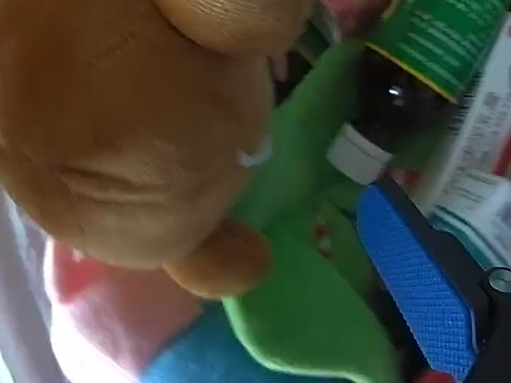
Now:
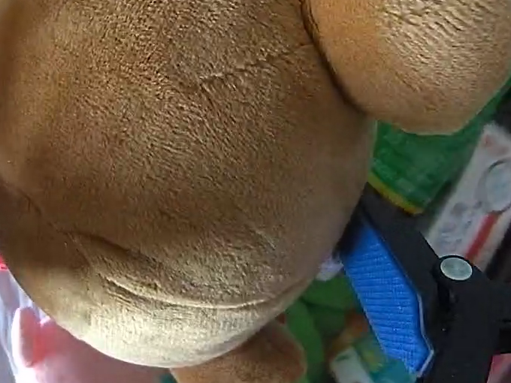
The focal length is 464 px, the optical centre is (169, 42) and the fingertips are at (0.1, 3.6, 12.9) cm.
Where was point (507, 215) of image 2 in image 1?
out of view
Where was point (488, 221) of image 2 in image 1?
out of view
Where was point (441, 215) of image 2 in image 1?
[475, 104]
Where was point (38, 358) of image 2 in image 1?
[72, 293]
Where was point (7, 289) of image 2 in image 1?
[28, 229]
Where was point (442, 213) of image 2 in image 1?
[476, 103]
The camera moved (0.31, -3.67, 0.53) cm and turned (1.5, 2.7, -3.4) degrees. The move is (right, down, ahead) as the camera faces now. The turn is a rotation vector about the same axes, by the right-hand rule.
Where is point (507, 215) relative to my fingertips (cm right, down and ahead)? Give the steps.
Same point in image 1: out of view, so can't triangulate
Estimated depth ≈ 16.5 cm
Right of the camera ≈ 16.0 cm
Down from the camera ≈ 8.2 cm
From the fingertips = (right, down, depth) − fingertips = (16.0, 8.2, 16.5) − (0.1, 3.6, 12.9) = (15.9, 4.6, 3.6) cm
Between the fingers? no
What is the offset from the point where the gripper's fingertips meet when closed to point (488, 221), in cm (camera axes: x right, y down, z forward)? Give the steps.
Same point in image 1: out of view, so can't triangulate
Estimated depth ≈ 16.7 cm
Right of the camera ≈ 14.9 cm
Down from the camera ≈ 8.4 cm
From the fingertips = (right, down, depth) − fingertips = (14.9, 8.4, 16.7) − (0.1, 3.6, 12.9) = (14.8, 4.8, 3.8) cm
Between the fingers? no
